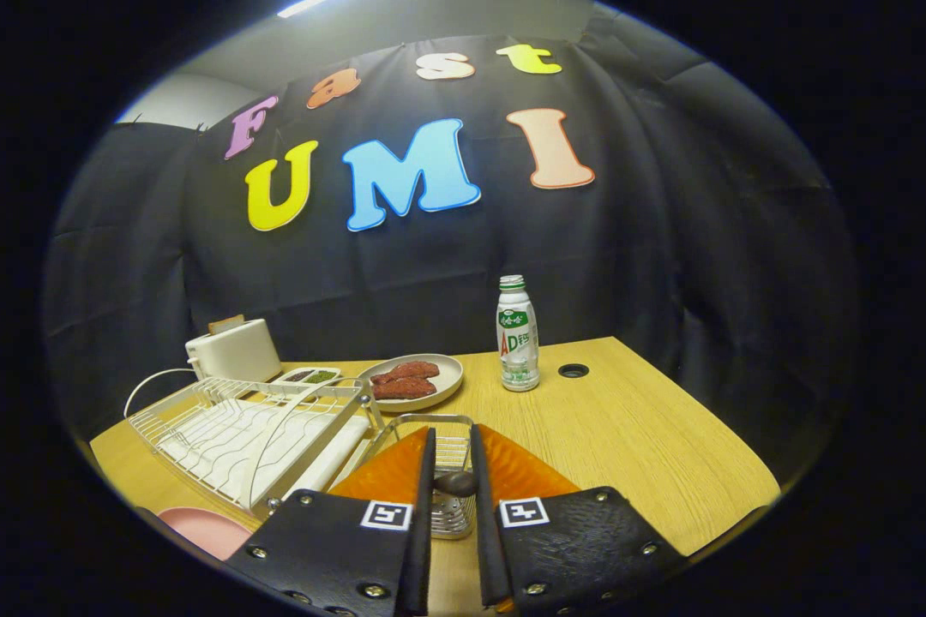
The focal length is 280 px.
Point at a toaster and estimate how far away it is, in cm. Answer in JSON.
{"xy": [232, 350], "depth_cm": 45.5}
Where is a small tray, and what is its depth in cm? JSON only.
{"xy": [309, 375], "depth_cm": 55.3}
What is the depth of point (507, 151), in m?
0.549
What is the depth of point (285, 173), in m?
0.626
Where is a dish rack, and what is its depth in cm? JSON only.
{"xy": [248, 433], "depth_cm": 31.3}
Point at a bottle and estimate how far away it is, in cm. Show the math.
Location: (518, 336)
Edges: (496, 334), (537, 332)
Apparent size = sqrt((537 - 496)**2 + (334 - 332)**2) = 41 px
Actual size ~ 6.0 cm
Distance from the camera = focal length * actual size / apparent size = 280 * 6.0 / 41 = 41.0 cm
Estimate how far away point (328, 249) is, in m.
0.655
